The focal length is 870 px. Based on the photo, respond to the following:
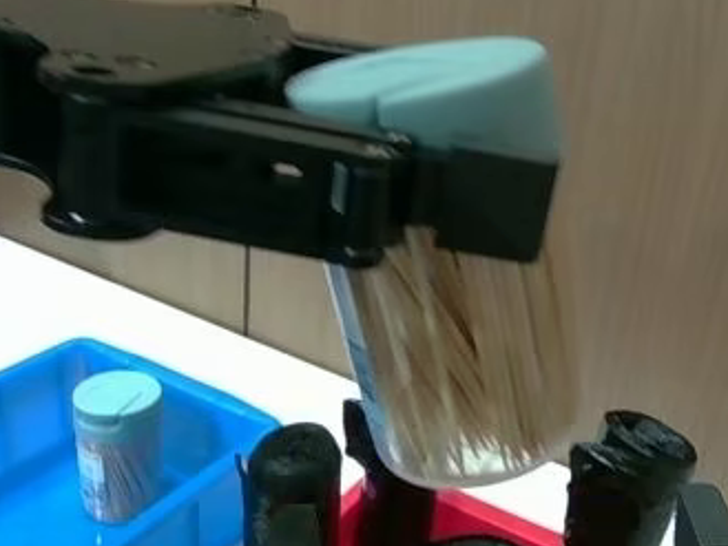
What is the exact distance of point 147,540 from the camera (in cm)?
47.1

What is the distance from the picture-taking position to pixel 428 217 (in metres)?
0.142

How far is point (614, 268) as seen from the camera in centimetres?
57.1

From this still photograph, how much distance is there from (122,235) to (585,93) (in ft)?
1.496

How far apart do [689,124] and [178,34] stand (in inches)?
16.52

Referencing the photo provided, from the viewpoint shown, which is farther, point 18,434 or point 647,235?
point 18,434

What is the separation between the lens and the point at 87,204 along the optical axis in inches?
5.40

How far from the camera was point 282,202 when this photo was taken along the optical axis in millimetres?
133

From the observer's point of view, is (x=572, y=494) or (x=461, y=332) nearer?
(x=461, y=332)

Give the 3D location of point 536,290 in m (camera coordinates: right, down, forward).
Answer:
(0.033, 0.003, 0.163)

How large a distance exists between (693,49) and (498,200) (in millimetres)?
418

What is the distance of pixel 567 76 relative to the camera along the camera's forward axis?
54.8cm

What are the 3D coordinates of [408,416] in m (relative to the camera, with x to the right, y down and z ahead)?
(0.009, 0.028, 0.170)

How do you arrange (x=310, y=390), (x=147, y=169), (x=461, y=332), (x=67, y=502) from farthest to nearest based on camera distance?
1. (x=310, y=390)
2. (x=67, y=502)
3. (x=461, y=332)
4. (x=147, y=169)

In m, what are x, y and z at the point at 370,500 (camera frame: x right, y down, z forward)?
(0.004, 0.119, 0.460)

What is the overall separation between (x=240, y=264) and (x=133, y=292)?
0.137 metres

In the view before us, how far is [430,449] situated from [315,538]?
29mm

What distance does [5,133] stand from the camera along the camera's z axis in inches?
6.22

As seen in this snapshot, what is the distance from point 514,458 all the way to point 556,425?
0.011 metres

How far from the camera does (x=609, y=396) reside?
604 mm

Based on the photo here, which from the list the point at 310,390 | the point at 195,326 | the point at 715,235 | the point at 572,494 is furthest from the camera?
the point at 195,326

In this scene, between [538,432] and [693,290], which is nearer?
[538,432]

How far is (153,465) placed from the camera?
0.549m
